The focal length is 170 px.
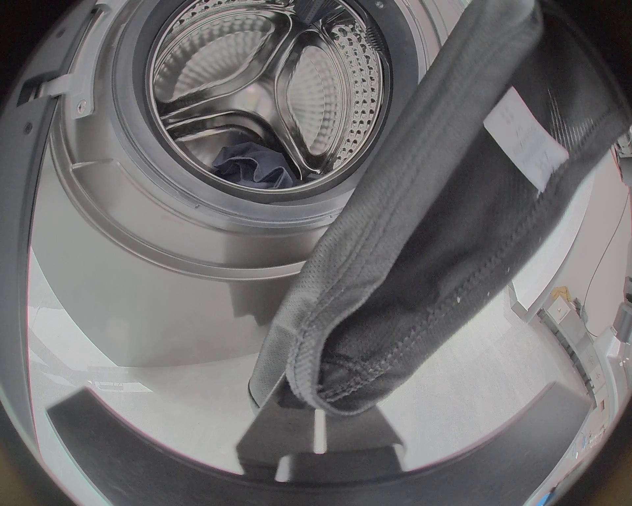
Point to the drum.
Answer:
(263, 85)

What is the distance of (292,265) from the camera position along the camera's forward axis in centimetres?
22.1

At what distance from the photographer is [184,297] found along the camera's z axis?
167 millimetres

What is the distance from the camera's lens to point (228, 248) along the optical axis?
0.167 metres

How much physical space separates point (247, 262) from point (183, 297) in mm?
89

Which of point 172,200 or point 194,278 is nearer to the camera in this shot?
point 172,200

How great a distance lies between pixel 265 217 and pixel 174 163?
94 millimetres

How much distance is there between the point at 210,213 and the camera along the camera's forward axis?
136 millimetres

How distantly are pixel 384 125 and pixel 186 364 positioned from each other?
1.755 ft

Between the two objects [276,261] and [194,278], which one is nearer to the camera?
[194,278]

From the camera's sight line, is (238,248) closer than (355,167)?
Yes

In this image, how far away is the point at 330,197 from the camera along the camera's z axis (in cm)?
19.9

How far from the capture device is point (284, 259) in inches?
8.40

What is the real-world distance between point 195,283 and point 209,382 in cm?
23.5

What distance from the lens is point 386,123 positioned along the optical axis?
0.199 metres

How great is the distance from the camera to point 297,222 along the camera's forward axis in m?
0.184

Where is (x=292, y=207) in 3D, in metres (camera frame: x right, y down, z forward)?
(-0.024, -0.048, 0.177)

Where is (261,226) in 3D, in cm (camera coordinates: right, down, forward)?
(-5.4, -2.6, 16.8)
